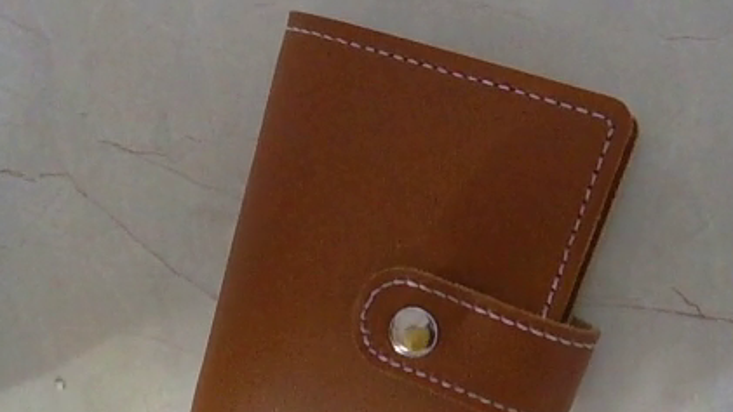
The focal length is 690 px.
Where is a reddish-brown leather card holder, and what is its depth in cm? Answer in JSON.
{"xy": [432, 185], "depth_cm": 13.4}
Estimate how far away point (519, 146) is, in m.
0.129
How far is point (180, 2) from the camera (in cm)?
17.0
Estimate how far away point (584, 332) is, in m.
0.130
